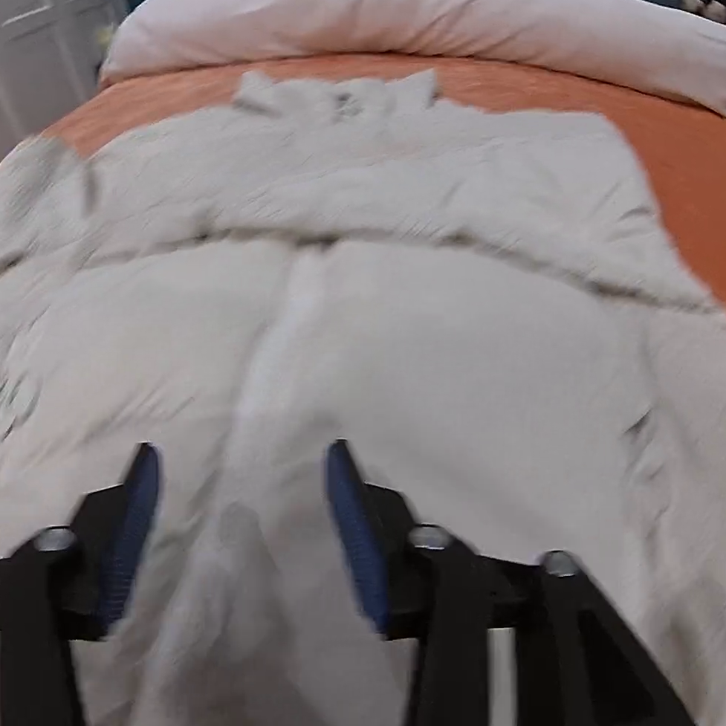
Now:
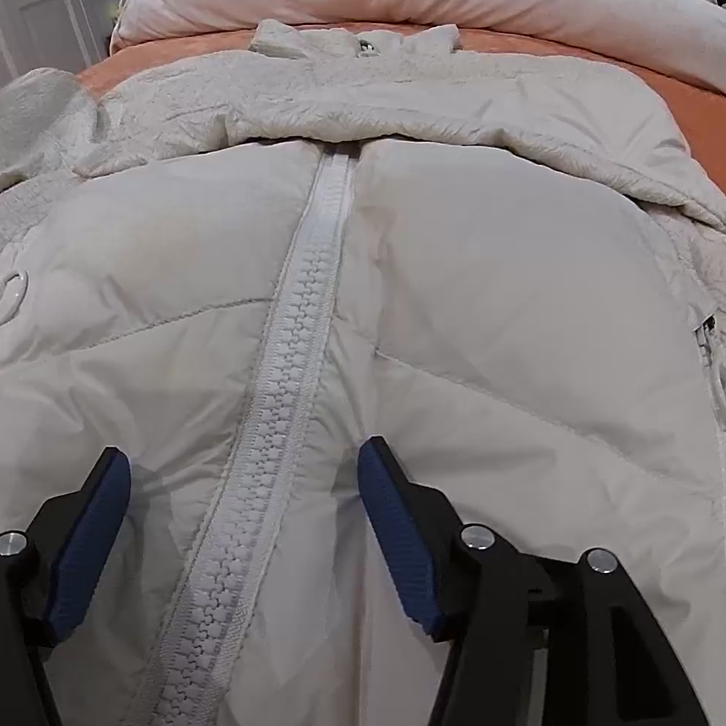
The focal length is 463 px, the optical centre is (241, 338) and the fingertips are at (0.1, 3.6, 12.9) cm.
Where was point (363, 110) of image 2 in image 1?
[334, 210]
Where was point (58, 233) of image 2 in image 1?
[60, 331]
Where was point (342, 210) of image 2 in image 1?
[309, 313]
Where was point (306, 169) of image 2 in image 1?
[278, 268]
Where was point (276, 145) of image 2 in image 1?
[252, 242]
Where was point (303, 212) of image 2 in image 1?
[273, 315]
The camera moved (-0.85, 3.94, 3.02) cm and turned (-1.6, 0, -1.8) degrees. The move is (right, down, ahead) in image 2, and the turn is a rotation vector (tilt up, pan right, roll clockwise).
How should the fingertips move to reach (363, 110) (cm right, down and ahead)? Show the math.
Match in image 1: (334, 210)
Lens distortion: too large to triangulate
Depth ~ 20.8 cm
Right of the camera ~ 6.2 cm
Down from the camera ~ -11.5 cm
From the fingertips = (right, down, depth) - fingertips = (6.2, -11.5, 20.8) - (0.1, 3.6, 12.9) = (6.1, -15.1, 7.9) cm
Between the fingers? no
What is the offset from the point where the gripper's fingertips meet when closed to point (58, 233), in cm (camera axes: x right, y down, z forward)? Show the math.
Match in image 1: (60, 331)
Lens distortion: too large to triangulate
Depth ~ 19.6 cm
Right of the camera ~ -8.4 cm
Down from the camera ~ -4.8 cm
From the fingertips = (right, down, depth) - fingertips = (-8.4, -4.8, 19.6) - (0.1, 3.6, 12.9) = (-8.5, -8.4, 6.7) cm
Between the fingers? no
